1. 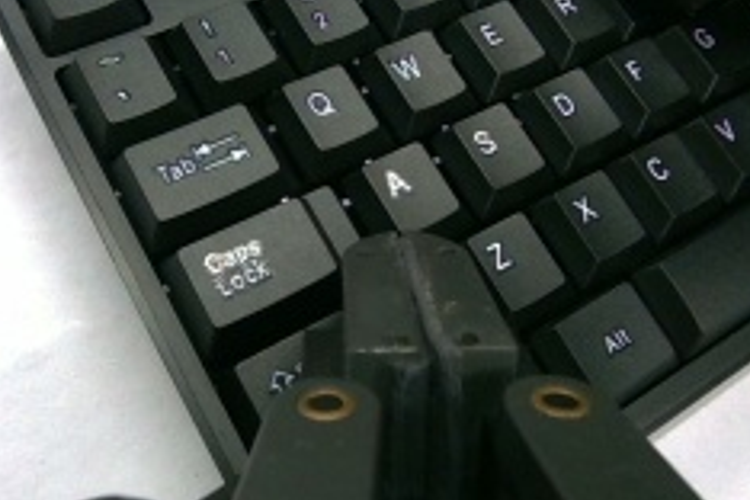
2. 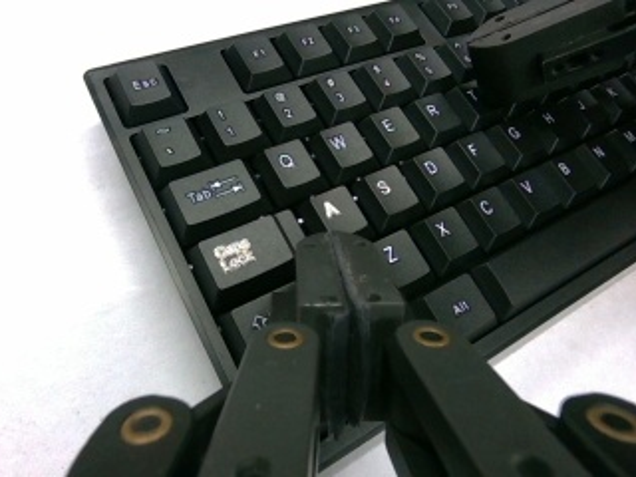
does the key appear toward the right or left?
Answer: left
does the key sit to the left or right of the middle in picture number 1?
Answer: left
